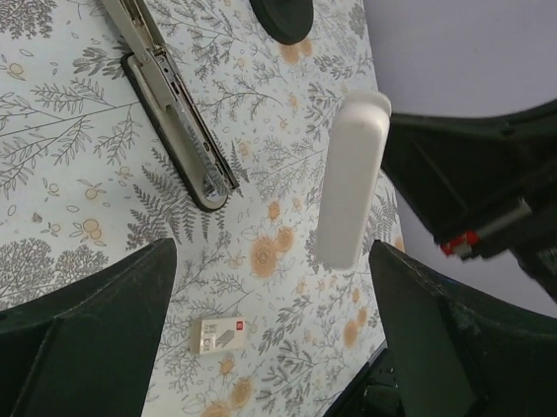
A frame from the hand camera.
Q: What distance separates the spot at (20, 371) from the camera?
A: 0.060 meters
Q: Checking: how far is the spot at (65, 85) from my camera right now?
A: 0.280 meters
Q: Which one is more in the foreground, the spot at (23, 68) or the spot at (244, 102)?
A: The spot at (23, 68)
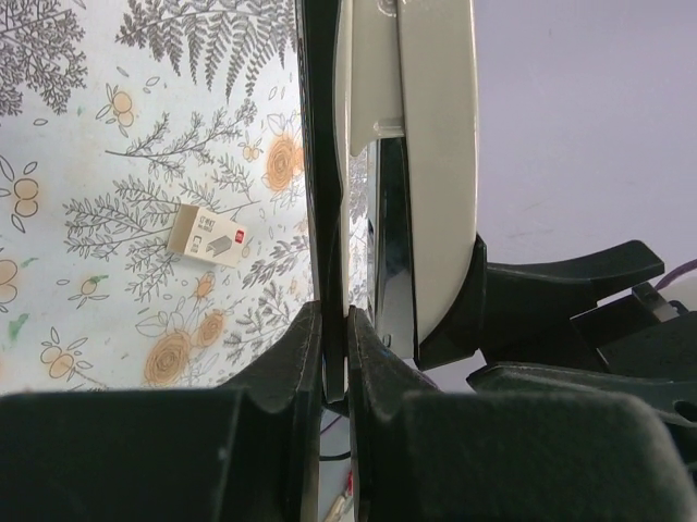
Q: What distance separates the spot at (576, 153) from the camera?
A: 0.617 meters
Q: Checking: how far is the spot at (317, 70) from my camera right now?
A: 0.108 meters
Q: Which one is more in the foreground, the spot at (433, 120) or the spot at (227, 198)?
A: The spot at (433, 120)
